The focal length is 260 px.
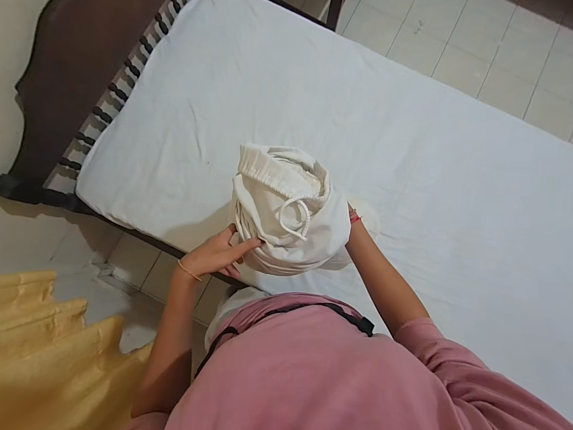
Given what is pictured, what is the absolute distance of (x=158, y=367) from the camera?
34.8 cm

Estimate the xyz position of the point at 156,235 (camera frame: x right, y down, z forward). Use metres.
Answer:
(-0.440, 0.068, 0.882)

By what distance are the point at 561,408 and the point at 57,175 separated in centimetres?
211.7

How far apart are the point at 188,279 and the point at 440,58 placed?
1.963 metres

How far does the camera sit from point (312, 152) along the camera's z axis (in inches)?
38.47

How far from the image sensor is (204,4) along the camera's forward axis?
999mm

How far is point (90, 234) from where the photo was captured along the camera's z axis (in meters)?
1.225

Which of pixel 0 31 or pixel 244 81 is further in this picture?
pixel 244 81

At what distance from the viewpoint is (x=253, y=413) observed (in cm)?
19.4

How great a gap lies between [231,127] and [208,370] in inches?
34.34

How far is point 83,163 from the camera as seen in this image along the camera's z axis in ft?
2.981

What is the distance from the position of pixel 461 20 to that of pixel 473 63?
0.390m

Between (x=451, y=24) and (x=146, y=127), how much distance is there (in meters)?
1.831

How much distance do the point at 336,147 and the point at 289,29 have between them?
1.579ft

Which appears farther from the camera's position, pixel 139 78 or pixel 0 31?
pixel 139 78

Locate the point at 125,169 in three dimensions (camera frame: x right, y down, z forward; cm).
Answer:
(-55.3, -15.4, 89.5)

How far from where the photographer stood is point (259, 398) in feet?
0.670

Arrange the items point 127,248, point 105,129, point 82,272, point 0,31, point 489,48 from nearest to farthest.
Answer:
point 0,31, point 105,129, point 82,272, point 127,248, point 489,48

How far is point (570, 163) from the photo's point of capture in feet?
3.210

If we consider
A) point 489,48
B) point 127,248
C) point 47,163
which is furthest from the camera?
point 489,48

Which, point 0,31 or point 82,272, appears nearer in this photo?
point 0,31

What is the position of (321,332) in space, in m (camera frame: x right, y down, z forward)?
(0.039, 0.131, 0.291)

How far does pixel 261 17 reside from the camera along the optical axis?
3.285ft
